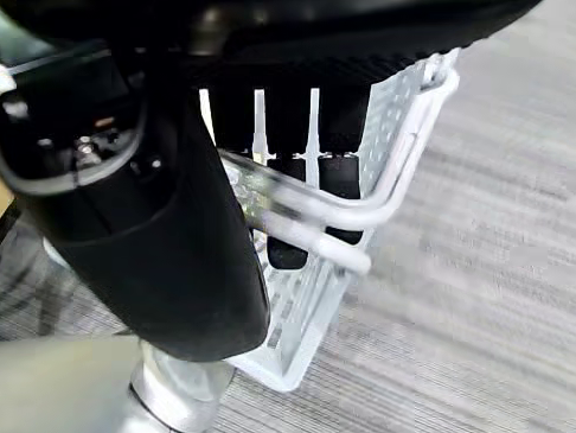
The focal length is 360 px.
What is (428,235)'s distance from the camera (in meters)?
0.714

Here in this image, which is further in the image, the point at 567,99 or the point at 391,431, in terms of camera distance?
the point at 567,99

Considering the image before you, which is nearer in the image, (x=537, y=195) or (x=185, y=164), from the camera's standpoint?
(x=185, y=164)

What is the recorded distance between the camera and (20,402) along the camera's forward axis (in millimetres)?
180

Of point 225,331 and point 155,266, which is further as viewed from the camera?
point 225,331

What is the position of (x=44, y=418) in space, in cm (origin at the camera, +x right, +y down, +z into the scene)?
(-12.6, 10.4, 17.9)

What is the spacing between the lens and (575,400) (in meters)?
0.614

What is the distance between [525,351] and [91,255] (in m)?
0.754

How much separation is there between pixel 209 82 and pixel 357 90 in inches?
2.34

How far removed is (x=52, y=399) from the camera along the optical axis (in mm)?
184

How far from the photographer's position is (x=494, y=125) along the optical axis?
0.834 meters

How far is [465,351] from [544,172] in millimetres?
430

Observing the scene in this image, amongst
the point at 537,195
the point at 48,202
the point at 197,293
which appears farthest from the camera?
the point at 537,195

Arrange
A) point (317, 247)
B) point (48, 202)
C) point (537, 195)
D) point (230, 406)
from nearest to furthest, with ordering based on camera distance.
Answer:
point (48, 202), point (317, 247), point (230, 406), point (537, 195)

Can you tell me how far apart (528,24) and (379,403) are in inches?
40.50

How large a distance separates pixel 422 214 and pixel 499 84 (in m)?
0.424

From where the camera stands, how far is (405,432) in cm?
58.2

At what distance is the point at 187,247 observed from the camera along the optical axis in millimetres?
67

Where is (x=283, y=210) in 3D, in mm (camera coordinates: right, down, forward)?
(-2, -2, 108)

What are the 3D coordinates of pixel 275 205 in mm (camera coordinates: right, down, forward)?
(-4, -3, 107)

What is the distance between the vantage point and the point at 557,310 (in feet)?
2.202

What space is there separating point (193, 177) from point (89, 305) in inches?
26.70

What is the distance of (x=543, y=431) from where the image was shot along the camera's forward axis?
0.594 meters
